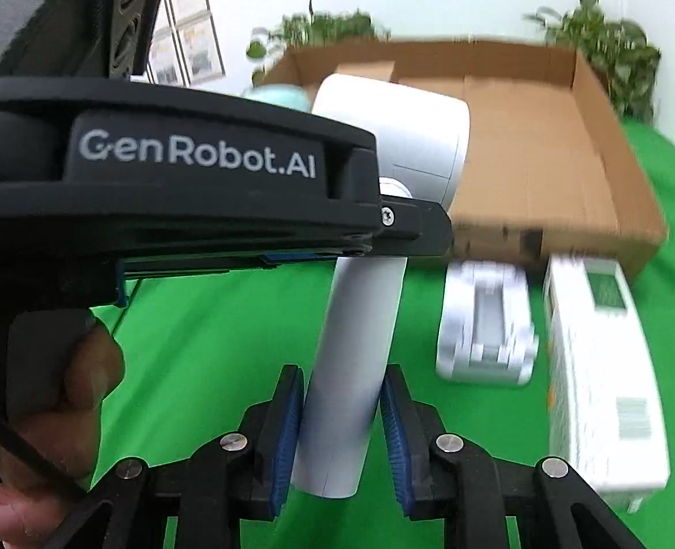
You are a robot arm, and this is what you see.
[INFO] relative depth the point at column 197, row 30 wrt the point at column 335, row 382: 121 centimeters
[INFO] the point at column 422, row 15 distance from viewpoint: 104 centimeters
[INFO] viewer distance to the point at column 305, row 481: 10 centimeters
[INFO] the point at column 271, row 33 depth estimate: 107 centimeters
